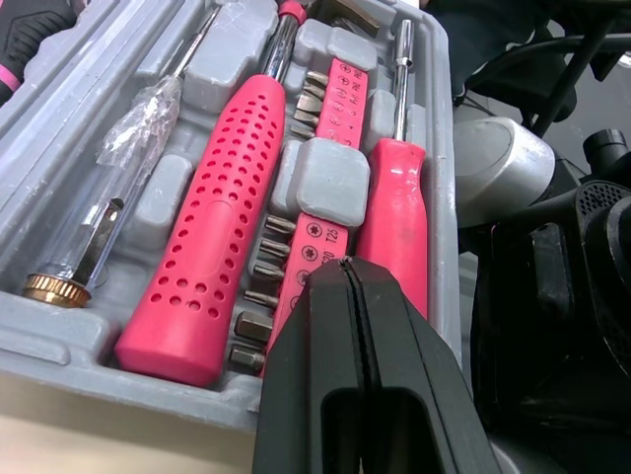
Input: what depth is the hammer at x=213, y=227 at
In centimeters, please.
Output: 10.4 centimeters
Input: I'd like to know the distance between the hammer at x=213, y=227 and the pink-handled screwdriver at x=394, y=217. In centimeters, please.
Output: 5.6 centimeters
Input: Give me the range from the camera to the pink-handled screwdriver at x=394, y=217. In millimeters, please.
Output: 122 millimeters
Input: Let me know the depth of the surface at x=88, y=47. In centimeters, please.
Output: 11.9 centimeters
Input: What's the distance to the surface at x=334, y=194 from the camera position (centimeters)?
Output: 12.1 centimeters
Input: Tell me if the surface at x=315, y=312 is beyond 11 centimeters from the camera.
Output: no
